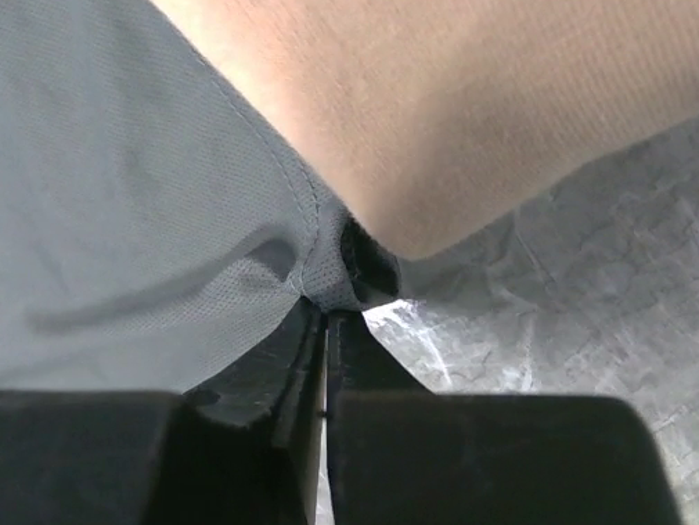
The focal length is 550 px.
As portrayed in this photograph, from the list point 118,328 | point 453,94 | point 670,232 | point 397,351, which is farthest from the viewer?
point 118,328

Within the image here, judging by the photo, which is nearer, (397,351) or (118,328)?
(397,351)

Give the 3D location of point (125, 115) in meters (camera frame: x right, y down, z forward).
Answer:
(-0.064, -0.042, 0.153)

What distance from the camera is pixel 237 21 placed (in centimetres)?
6.3

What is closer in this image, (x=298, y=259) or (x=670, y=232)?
(x=670, y=232)

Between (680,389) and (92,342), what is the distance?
0.196 meters

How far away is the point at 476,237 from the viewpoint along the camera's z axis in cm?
13.0

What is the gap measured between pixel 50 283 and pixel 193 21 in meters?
0.169

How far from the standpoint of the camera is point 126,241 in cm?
17.8

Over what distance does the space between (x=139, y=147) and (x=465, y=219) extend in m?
0.115

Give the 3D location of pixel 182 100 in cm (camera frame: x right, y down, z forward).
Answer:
(-4.5, -4.3, 14.3)

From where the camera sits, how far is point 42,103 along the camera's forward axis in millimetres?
162

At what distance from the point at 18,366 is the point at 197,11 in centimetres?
23.2

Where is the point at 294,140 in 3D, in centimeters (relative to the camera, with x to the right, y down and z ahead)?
(-0.8, -1.7, 7.4)

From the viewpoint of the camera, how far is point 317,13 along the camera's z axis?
2.32 inches

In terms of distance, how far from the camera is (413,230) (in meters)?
0.078

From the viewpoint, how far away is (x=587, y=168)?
11.2cm

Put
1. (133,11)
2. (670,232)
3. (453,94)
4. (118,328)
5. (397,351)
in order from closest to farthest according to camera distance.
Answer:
(453,94)
(670,232)
(133,11)
(397,351)
(118,328)

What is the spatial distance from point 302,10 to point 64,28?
11.9 centimetres

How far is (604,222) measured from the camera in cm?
11.6

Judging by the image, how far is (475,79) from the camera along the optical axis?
0.197ft

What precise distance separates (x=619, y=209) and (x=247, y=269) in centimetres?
10.2

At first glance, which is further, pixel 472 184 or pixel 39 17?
pixel 39 17
